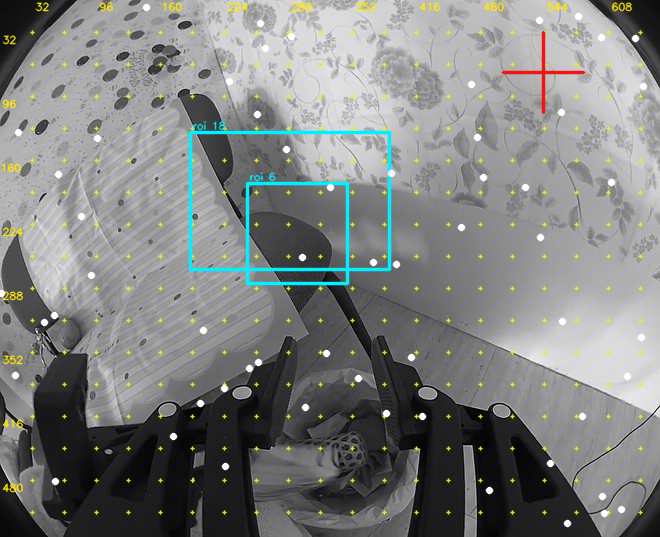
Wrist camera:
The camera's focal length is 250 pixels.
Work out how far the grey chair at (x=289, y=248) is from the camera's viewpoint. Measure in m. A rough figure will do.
0.35 m.

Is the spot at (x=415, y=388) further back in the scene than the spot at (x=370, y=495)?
Nope.

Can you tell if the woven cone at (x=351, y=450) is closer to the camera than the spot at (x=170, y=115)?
Yep.

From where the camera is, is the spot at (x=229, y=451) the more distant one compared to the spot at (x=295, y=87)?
Nope.

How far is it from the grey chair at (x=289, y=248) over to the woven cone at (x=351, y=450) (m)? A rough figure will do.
0.33 m.

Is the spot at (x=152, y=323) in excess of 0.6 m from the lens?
Nope.

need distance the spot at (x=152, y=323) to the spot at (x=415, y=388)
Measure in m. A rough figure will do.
0.40 m.

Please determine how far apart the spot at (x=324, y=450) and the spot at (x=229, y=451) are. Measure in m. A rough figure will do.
0.38 m.

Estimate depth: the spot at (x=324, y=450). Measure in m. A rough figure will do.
0.35 m.

